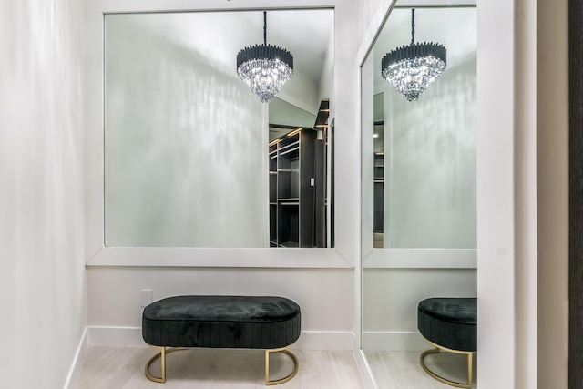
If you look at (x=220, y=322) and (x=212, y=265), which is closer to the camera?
(x=220, y=322)

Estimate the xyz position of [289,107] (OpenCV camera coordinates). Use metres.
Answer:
(-0.02, -0.57, 2.08)

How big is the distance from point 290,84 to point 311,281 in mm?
1302

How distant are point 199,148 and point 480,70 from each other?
177cm

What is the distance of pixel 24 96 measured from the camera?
1.19 m

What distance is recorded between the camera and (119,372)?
70.9 inches

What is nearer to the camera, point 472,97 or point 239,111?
point 472,97

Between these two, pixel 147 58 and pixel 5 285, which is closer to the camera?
pixel 5 285

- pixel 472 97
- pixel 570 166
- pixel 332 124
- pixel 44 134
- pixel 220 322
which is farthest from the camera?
pixel 332 124

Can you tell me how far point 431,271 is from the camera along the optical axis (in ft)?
3.10

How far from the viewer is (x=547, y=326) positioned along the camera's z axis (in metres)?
0.54

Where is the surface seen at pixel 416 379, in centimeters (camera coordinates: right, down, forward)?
(41, 61, 105)

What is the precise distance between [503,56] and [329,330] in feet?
6.14

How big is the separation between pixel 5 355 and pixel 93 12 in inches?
80.7

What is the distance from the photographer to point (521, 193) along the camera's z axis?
0.57m

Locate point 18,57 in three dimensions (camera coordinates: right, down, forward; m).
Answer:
(-1.00, -0.50, 1.15)

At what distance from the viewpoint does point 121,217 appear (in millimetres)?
2125

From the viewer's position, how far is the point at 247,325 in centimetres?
172

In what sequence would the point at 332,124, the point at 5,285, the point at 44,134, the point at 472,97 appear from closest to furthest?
the point at 472,97 < the point at 5,285 < the point at 44,134 < the point at 332,124

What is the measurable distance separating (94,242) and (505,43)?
2.34 meters

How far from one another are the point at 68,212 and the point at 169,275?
706mm

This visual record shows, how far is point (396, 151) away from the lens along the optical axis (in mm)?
1291

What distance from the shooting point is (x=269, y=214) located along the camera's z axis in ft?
6.94
